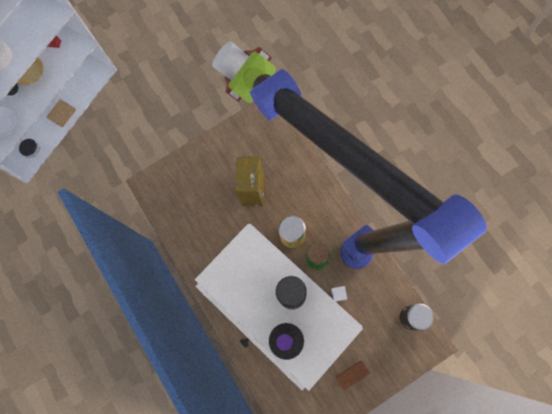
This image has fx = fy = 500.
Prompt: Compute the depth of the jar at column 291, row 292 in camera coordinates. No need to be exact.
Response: Roughly 4 ft.

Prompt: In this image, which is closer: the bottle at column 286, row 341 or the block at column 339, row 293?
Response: the bottle

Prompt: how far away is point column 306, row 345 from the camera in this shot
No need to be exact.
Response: Roughly 4 ft.

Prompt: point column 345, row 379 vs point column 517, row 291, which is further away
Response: Point column 517, row 291 is the more distant one.

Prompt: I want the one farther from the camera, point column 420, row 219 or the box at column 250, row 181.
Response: The box at column 250, row 181, it's more distant.

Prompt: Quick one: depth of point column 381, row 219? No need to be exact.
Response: Maybe 7 ft.

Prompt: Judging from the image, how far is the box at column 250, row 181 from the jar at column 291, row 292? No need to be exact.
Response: Straight line: 1 ft.

